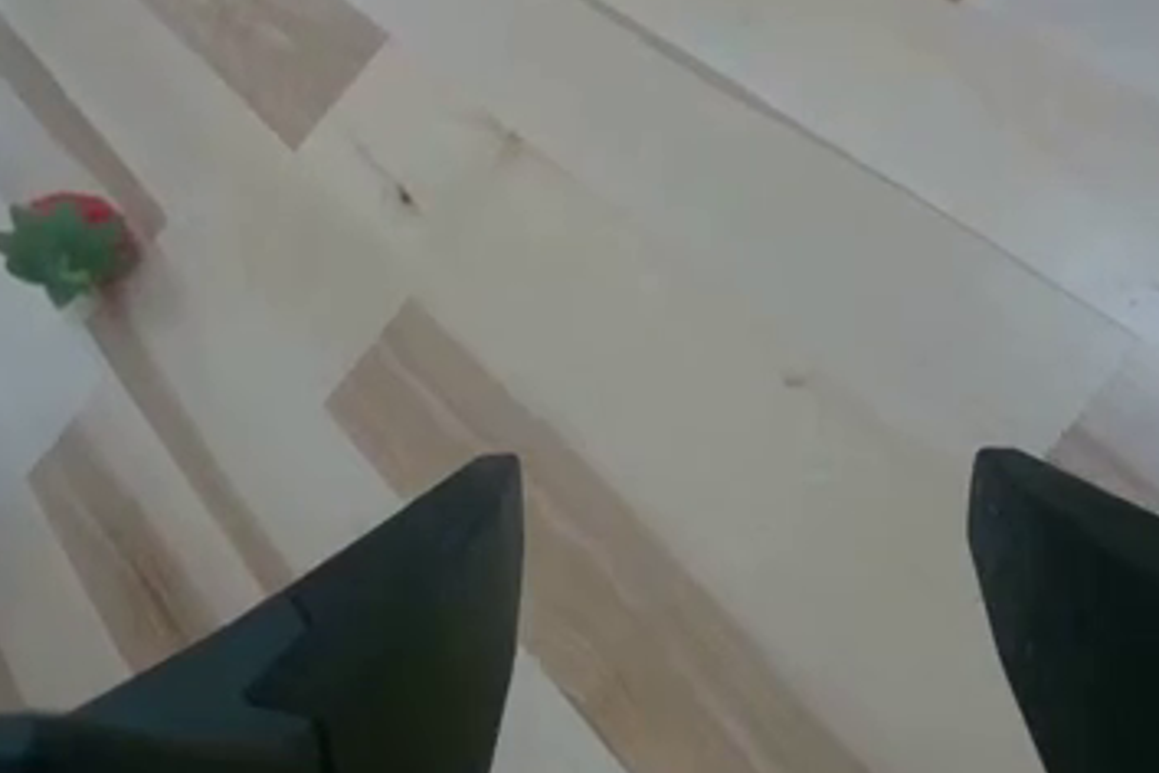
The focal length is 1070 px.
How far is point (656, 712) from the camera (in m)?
0.23
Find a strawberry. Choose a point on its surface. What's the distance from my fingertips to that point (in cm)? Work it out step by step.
Where the fingertips would meet: pixel (753, 488), depth ≈ 10.9 cm
Strawberry: pixel (67, 247), depth ≈ 32.3 cm
Ahead = object depth − fingertip depth = 32.3 − 10.9 = 21.4 cm
Right of the fingertips ≈ -18.8 cm
Down from the fingertips ≈ -3.6 cm
Distance = √(ahead² + right² + down²) = √(21.4² + (-18.8)² + (-3.6)²) = 28.7 cm
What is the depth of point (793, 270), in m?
0.25
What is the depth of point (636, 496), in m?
0.24
